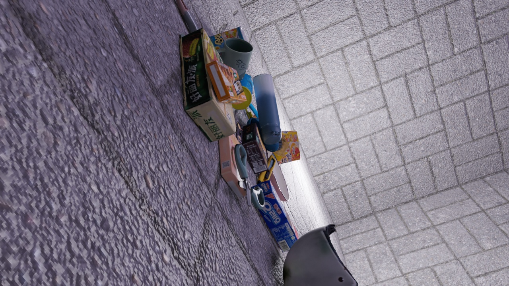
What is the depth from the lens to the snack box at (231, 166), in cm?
81.0
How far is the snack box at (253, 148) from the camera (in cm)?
104.5
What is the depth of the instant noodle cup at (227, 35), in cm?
111.5
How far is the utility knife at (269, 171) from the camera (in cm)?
107.0
